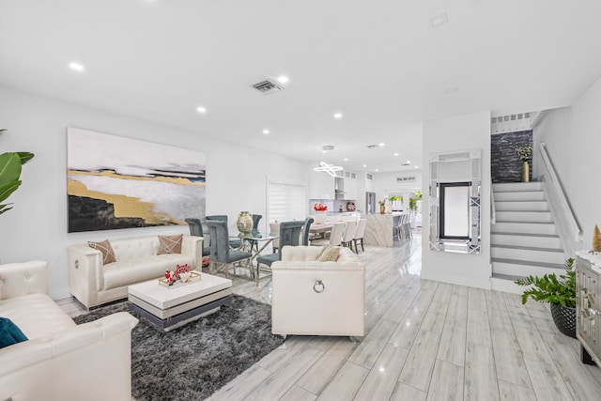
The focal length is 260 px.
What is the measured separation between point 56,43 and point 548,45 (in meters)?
4.39

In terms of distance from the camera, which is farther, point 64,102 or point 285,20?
point 64,102

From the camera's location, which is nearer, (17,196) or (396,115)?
(17,196)

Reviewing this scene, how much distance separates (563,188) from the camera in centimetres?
410

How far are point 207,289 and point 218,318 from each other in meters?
0.35

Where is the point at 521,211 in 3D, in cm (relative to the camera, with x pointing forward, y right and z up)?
(480, 404, -21)

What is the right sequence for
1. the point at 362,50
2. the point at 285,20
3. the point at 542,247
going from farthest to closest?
the point at 542,247 > the point at 362,50 > the point at 285,20

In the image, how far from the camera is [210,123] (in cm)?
467

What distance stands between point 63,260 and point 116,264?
0.73 m

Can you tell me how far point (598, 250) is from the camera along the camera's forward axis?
2.14 meters

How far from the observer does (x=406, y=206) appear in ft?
39.7

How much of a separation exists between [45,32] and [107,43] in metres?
0.42

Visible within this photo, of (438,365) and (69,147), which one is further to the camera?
(69,147)

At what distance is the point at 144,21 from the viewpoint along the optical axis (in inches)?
81.2

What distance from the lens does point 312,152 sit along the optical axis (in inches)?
279

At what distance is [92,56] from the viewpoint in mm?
2549

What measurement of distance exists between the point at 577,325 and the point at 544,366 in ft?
1.63

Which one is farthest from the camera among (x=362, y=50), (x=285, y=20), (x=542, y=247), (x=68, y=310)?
(x=542, y=247)

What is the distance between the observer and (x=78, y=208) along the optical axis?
3.68m

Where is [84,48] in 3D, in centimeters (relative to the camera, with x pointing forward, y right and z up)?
(241, -198, 140)

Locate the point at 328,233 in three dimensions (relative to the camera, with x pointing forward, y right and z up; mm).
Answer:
(6895, 726, -862)

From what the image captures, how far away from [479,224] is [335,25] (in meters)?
3.58

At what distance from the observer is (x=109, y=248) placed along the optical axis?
371 centimetres
